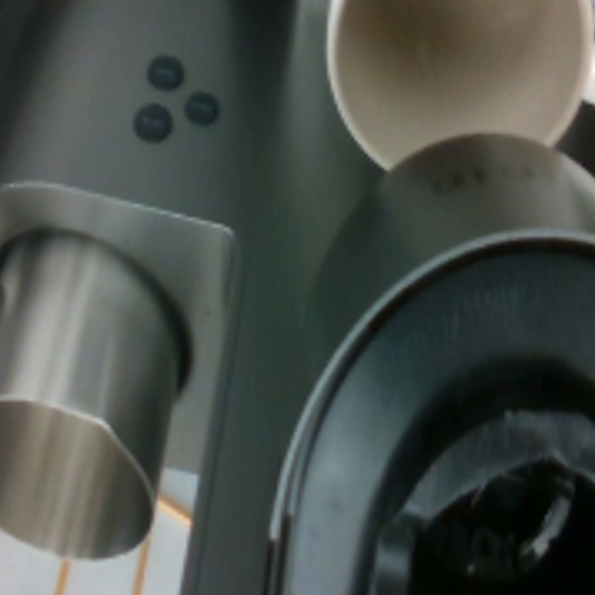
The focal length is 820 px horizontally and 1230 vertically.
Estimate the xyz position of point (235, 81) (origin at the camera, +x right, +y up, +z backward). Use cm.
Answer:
(-2.8, 6.5, -37.0)

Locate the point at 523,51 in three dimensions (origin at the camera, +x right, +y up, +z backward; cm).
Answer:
(9.4, 6.8, -34.2)

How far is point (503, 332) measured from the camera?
162 mm

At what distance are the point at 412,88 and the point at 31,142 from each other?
162 millimetres

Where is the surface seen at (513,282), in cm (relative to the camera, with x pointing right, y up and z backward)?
(4.3, 0.2, -16.3)

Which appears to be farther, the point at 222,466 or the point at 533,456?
the point at 222,466

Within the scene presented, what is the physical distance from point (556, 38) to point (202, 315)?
16.7 cm

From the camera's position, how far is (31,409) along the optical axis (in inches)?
15.84

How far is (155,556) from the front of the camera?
728mm

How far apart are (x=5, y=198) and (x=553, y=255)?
0.250 meters

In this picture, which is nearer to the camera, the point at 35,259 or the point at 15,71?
the point at 35,259

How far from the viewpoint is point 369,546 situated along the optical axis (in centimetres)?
16.8

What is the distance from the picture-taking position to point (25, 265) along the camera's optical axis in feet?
1.155

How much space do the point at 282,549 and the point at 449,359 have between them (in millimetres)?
44

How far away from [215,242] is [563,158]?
0.543ft

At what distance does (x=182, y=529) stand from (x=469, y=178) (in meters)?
0.590

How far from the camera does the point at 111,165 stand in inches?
13.45

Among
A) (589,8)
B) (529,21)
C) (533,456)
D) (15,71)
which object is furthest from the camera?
(15,71)

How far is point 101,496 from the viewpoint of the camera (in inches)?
15.72

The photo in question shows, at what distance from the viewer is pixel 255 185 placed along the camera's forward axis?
13.53 inches

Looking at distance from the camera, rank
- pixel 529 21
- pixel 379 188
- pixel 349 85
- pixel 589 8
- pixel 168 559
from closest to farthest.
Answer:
pixel 379 188, pixel 589 8, pixel 349 85, pixel 529 21, pixel 168 559

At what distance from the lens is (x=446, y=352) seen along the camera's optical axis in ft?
0.537

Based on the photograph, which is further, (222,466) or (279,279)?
(279,279)
